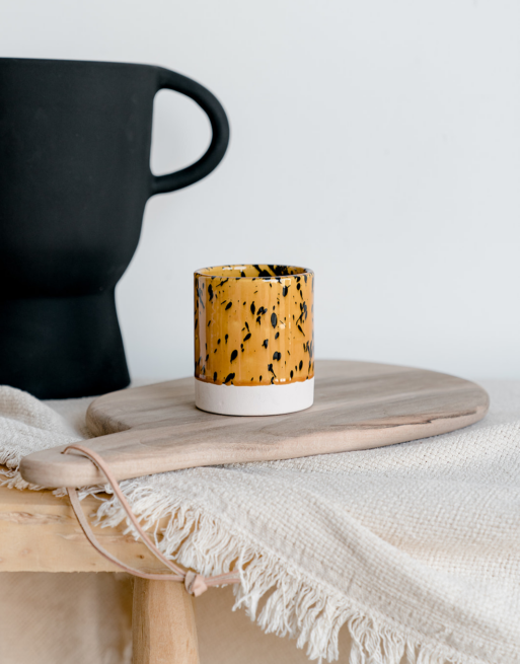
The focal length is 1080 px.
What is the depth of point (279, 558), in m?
0.61
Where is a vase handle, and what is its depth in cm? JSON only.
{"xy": [216, 133], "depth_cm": 90.3}
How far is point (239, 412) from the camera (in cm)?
72.1
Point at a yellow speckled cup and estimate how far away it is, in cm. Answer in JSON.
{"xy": [253, 339], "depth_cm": 71.3}
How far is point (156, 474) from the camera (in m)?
0.64
